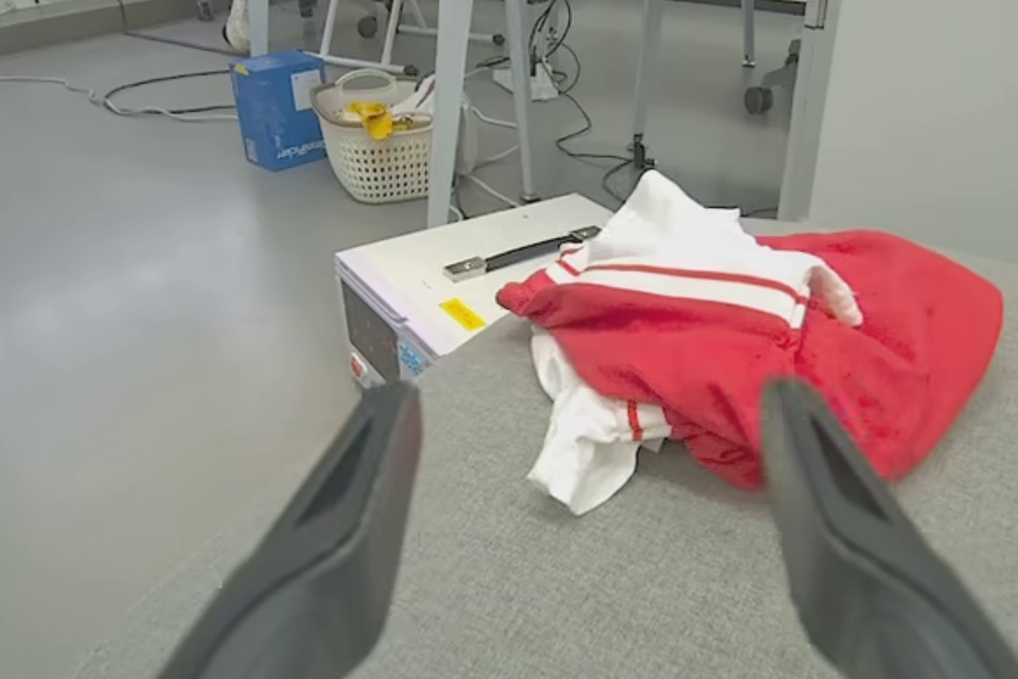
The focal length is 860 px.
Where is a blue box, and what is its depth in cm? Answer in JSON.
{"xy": [273, 77], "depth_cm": 141.3}
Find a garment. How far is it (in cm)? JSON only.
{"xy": [693, 310], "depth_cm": 30.6}
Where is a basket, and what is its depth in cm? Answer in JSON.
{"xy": [383, 165], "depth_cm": 131.0}
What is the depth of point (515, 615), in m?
0.260
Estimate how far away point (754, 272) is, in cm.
30.3
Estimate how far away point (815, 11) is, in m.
0.676
